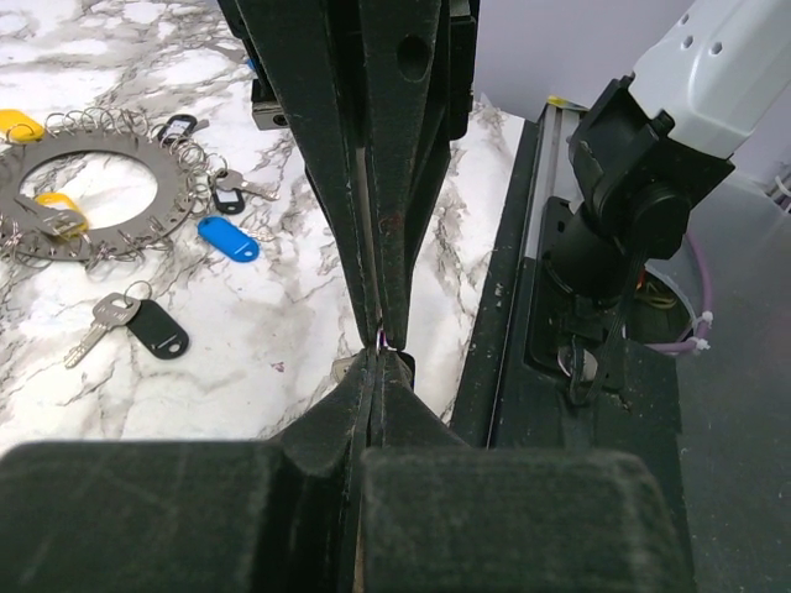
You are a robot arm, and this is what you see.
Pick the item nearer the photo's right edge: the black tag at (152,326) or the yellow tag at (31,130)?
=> the black tag
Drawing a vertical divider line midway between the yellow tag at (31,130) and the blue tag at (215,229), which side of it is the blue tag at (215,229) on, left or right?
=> right
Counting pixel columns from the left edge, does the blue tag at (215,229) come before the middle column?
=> yes
